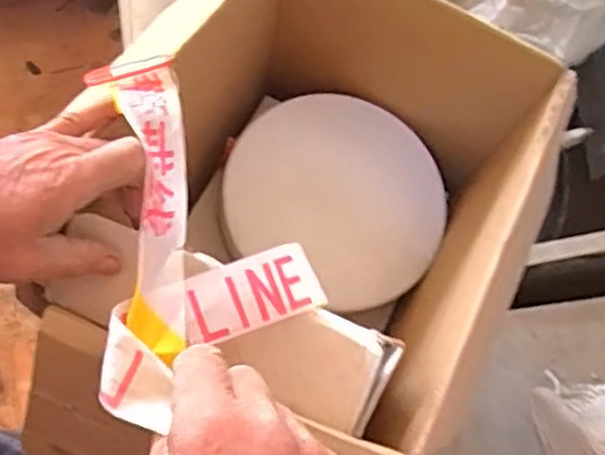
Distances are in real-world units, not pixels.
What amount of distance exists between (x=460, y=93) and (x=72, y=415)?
387 millimetres

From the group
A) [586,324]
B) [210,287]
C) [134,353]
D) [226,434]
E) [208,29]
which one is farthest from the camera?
[586,324]

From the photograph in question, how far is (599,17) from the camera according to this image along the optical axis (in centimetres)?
72.0

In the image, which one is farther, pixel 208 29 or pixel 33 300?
pixel 208 29

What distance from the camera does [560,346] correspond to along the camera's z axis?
79.9 cm

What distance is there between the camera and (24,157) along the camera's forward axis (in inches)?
13.86

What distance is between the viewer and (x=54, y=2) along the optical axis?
1500 mm

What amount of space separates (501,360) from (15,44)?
1.33 m

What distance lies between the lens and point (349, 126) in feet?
1.95

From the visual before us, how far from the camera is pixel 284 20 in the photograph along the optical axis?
572mm

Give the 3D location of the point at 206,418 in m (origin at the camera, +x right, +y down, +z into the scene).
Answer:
(-0.037, 0.072, 0.268)

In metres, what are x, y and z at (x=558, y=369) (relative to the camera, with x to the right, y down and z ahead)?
(0.271, 0.149, 0.792)

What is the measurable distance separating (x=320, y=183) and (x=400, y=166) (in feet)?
0.22

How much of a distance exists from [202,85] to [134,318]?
0.23 meters

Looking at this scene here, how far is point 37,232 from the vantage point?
1.149ft

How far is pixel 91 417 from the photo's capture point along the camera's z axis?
387 millimetres

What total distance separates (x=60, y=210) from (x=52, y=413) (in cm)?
11.8

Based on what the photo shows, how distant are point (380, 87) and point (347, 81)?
31mm

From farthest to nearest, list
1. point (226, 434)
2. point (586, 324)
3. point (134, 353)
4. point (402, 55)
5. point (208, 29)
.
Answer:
point (586, 324), point (402, 55), point (208, 29), point (134, 353), point (226, 434)

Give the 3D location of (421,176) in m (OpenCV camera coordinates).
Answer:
(0.099, -0.044, 0.593)

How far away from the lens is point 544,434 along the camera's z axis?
0.66 m

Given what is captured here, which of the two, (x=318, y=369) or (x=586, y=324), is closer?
(x=318, y=369)

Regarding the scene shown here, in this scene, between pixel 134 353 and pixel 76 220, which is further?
pixel 76 220
